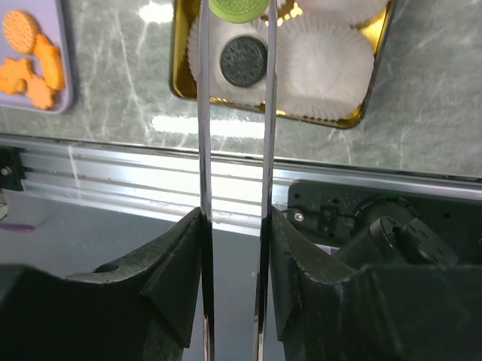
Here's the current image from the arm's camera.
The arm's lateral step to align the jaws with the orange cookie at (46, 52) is 23.0 cm left.
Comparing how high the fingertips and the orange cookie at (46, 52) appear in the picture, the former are lower.
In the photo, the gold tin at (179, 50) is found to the left of the gripper.
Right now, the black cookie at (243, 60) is 18.1 cm from the gripper tips.
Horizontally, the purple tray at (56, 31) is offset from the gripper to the left.
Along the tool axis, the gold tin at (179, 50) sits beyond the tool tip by 17.9 cm.
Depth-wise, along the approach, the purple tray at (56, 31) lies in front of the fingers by 27.0 cm.
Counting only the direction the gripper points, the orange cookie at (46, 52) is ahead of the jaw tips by 24.9 cm.
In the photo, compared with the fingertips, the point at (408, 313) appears lower.
